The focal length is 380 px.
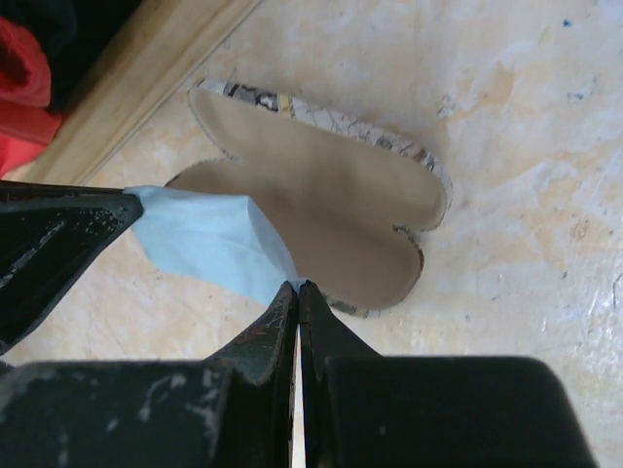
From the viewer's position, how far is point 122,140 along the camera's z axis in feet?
0.994

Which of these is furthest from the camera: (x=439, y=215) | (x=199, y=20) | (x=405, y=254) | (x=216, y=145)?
(x=216, y=145)

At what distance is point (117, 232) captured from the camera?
0.183 m

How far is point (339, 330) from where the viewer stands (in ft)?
0.312

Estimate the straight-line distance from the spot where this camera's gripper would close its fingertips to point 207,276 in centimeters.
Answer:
6.9

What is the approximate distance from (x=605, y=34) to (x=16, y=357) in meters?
0.546

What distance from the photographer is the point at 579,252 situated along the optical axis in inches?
7.10

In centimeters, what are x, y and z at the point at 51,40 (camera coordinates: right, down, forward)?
(-14.4, -10.9, 20.9)

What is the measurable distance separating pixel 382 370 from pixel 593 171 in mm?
194

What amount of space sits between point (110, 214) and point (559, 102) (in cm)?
21.9

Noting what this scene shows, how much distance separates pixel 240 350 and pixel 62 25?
22.6 centimetres

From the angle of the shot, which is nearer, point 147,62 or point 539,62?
point 539,62

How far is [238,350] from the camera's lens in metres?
0.082

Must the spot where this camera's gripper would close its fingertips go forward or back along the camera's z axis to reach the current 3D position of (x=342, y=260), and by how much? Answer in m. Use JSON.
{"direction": "forward", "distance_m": 0.064}

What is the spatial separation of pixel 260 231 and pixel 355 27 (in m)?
0.137

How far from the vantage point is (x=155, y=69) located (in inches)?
9.92

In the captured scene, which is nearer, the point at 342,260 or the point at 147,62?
the point at 342,260

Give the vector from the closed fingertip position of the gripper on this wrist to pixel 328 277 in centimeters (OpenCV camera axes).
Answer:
(1.3, 0.1, 5.4)

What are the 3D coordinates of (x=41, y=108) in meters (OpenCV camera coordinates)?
(-0.166, -0.079, 0.231)

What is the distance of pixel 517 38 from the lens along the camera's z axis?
0.607ft

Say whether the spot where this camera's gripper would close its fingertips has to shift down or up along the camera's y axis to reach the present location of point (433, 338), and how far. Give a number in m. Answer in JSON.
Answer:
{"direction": "down", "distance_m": 0.037}

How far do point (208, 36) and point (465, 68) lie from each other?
0.534ft

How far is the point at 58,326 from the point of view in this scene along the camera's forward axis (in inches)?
14.28

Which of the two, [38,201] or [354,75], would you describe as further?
[354,75]

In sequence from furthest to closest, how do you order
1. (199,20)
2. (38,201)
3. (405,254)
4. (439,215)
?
(199,20) > (405,254) > (439,215) > (38,201)

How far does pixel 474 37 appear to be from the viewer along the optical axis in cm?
19.3

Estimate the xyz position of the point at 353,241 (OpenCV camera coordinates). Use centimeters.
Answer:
(2.4, 0.2, 22.1)
